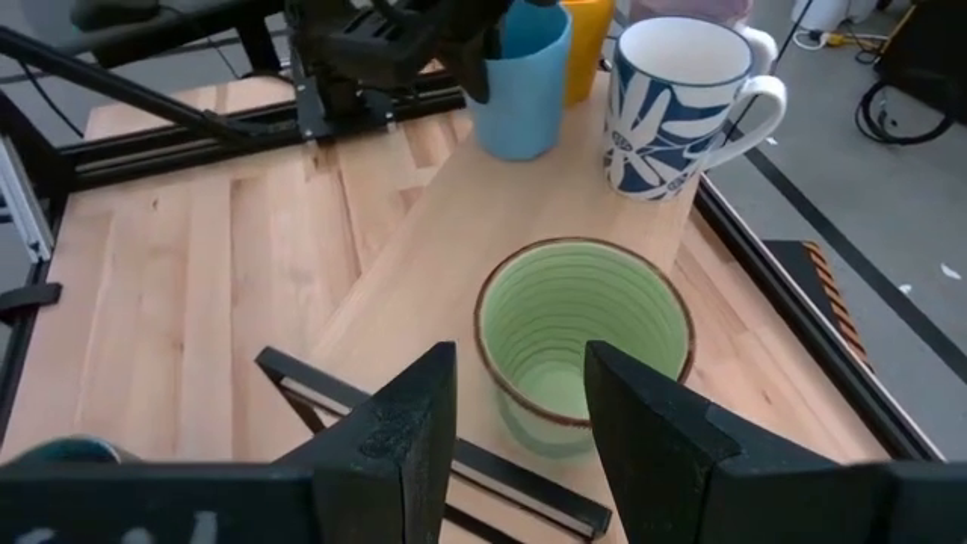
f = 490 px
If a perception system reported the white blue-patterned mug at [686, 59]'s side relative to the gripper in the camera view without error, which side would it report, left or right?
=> right
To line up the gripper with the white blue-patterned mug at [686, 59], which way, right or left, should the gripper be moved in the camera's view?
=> right
